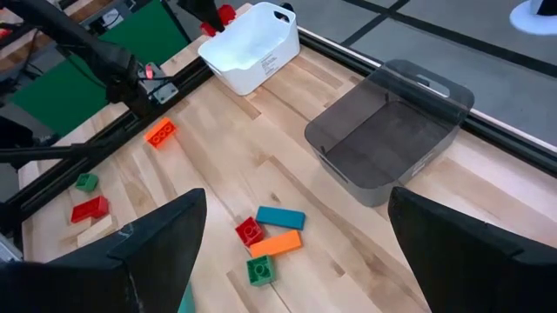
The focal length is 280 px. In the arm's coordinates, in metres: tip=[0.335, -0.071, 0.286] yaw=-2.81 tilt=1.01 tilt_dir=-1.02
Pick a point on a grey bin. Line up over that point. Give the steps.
Grey bin: at (384, 130)
Where the gripper would land: (366, 304)
Gap right in the image ≈ 0.071 m
Gap up in the image ≈ 0.249 m
Image right, in the arm's axes = (cos(yaw), sin(yaw)) = (cos(-2.81), sin(-2.81)) = (-0.946, -0.326)
Image up, in the arm's axes = (-sin(yaw), cos(yaw)) = (0.326, -0.946)
Move = gap right × image right + gap up × image up = 0.071 × (-0.946, -0.326) + 0.249 × (0.326, -0.946) = (0.014, -0.259) m
Goal = tip + move = (0.335, -0.071) + (0.014, -0.259) = (0.349, -0.330) m
Distance to move = √(0.014² + (-0.259)²) = 0.259 m
Lined up before the move (within 0.02 m)? 0.259 ≥ 0.02, so no
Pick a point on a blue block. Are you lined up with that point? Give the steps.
Blue block: at (283, 217)
Where the gripper would land: (366, 304)
Gap right in the image ≈ -0.099 m
Gap up in the image ≈ 0.118 m
Image right, in the arm's axes = (cos(yaw), sin(yaw)) = (cos(-2.81), sin(-2.81)) = (-0.946, -0.326)
Image up, in the arm's axes = (-sin(yaw), cos(yaw)) = (0.326, -0.946)
Move = gap right × image right + gap up × image up = -0.099 × (-0.946, -0.326) + 0.118 × (0.326, -0.946) = (0.132, -0.079) m
Goal = tip + move = (0.335, -0.071) + (0.132, -0.079) = (0.467, -0.150) m
Distance to move = √(0.132² + (-0.079)²) = 0.154 m
Lined up (within 0.02 m)? 0.154 ≥ 0.02, so no
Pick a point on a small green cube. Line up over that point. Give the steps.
Small green cube: at (259, 265)
Where the gripper would land: (366, 304)
Gap right in the image ≈ -0.132 m
Gap up in the image ≈ 0.051 m
Image right, in the arm's axes = (cos(yaw), sin(yaw)) = (cos(-2.81), sin(-2.81)) = (-0.946, -0.326)
Image up, in the arm's axes = (-sin(yaw), cos(yaw)) = (0.326, -0.946)
Move = gap right × image right + gap up × image up = -0.132 × (-0.946, -0.326) + 0.051 × (0.326, -0.946) = (0.141, -0.005) m
Goal = tip + move = (0.335, -0.071) + (0.141, -0.005) = (0.476, -0.076) m
Distance to move = √(0.141² + (-0.005)²) = 0.141 m
Lined up before the move (within 0.02 m)? 0.141 ≥ 0.02, so no
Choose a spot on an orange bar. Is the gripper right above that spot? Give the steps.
Orange bar: at (285, 243)
Where the gripper would land: (366, 304)
Gap right in the image ≈ -0.097 m
Gap up in the image ≈ 0.080 m
Image right, in the arm's axes = (cos(yaw), sin(yaw)) = (cos(-2.81), sin(-2.81)) = (-0.946, -0.326)
Image up, in the arm's axes = (-sin(yaw), cos(yaw)) = (0.326, -0.946)
Move = gap right × image right + gap up × image up = -0.097 × (-0.946, -0.326) + 0.080 × (0.326, -0.946) = (0.118, -0.044) m
Goal = tip + move = (0.335, -0.071) + (0.118, -0.044) = (0.453, -0.115) m
Distance to move = √(0.118² + (-0.044)²) = 0.126 m
Lined up (within 0.02 m)? 0.126 ≥ 0.02, so no
